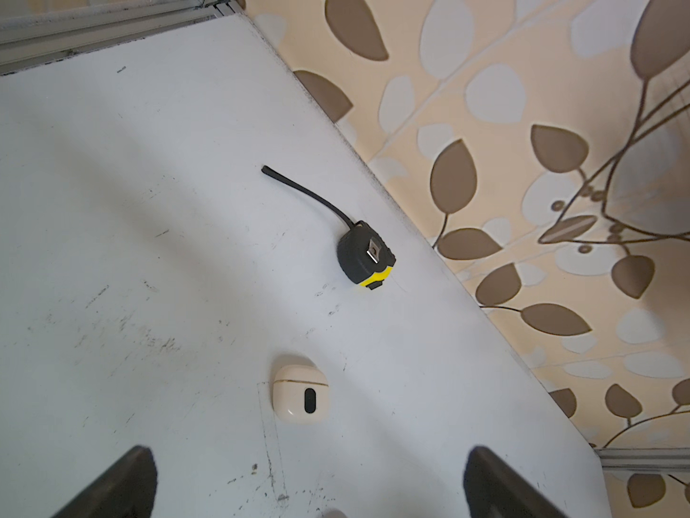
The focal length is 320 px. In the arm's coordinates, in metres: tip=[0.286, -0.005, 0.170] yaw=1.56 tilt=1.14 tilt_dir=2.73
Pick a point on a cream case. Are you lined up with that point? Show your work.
Cream case: pixel (300, 393)
Where the gripper would land, going straight down: (150, 471)
Offset right in the image ≈ 0.099 m
Offset up in the image ≈ 0.055 m
Image right, in the arm's axes = (cos(yaw), sin(yaw)) = (cos(1.56), sin(1.56)) = (0.011, 1.000)
Image up, in the arm's axes = (-sin(yaw), cos(yaw)) = (-1.000, 0.011)
Move = offset right × image right + offset up × image up = 0.099 × (0.011, 1.000) + 0.055 × (-1.000, 0.011) = (-0.054, 0.100) m
Target = tip + move = (0.286, -0.005) + (-0.054, 0.100) = (0.232, 0.095) m
Distance to move = √((-0.054)² + 0.100²) = 0.114 m
Lined up (within 0.02 m)? 0.114 ≥ 0.02, so no
